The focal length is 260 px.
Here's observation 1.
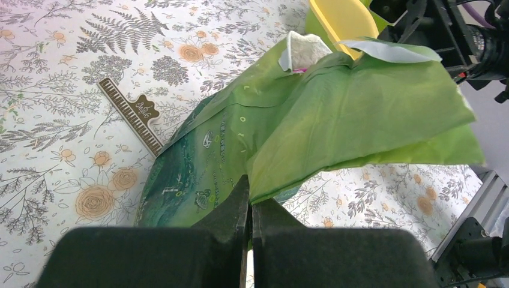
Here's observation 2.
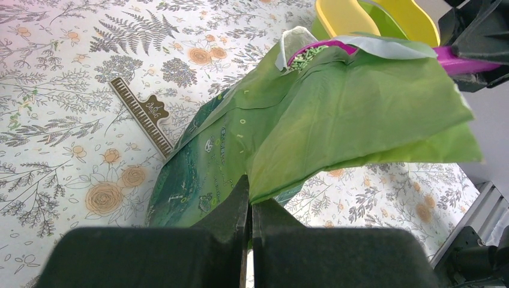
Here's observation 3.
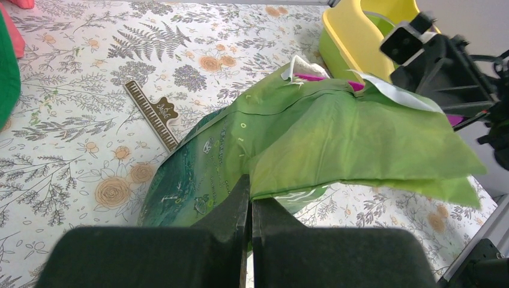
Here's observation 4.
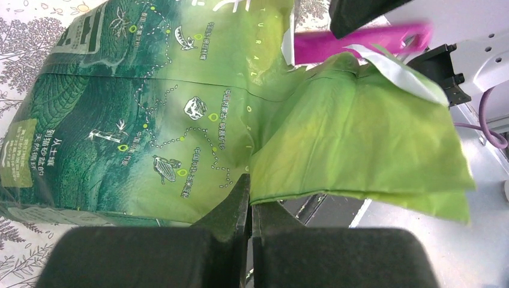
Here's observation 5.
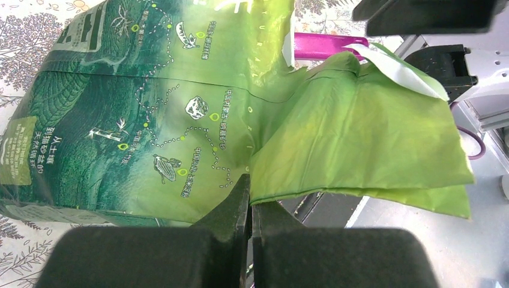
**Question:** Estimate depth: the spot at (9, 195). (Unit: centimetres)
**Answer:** 15.4 cm.

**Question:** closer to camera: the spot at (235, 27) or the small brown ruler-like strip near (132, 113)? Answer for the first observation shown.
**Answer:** The small brown ruler-like strip near (132, 113).

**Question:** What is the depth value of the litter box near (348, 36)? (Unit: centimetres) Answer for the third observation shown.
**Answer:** 52.6 cm.

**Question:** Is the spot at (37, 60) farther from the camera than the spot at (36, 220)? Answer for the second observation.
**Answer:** Yes.

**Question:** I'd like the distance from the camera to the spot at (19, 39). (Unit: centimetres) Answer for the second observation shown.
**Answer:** 35.1 cm.

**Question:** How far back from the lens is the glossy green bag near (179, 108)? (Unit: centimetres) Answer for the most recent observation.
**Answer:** 16.0 cm.

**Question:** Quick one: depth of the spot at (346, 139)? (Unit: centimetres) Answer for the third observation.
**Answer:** 10.9 cm.

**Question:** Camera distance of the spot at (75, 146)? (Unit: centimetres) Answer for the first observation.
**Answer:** 31.8 cm.

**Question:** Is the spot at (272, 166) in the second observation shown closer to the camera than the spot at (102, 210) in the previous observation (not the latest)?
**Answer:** Yes.

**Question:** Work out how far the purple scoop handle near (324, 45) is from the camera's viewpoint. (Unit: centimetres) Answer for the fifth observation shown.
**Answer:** 22.9 cm.

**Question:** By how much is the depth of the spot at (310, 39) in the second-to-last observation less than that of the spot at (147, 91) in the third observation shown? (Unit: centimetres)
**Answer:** 19.0 cm.

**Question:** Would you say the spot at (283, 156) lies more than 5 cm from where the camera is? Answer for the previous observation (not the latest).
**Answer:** Yes.

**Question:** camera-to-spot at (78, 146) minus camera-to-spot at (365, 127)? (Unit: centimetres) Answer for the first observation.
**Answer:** 22.0 cm.

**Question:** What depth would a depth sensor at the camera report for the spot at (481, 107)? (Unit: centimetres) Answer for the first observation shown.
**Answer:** 62.1 cm.

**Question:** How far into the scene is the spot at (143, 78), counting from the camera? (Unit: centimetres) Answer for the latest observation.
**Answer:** 16.5 cm.

